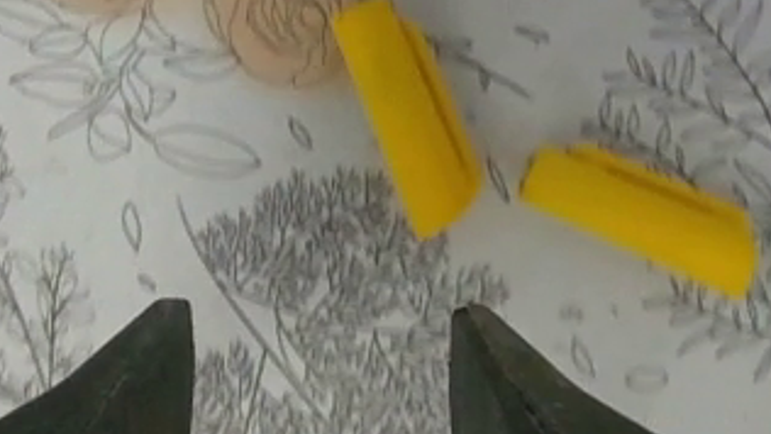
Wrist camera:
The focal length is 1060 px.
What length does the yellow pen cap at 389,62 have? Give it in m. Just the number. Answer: 0.04
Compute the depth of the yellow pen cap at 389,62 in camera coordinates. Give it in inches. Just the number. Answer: 7
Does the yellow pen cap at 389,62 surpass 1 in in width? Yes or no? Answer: No.
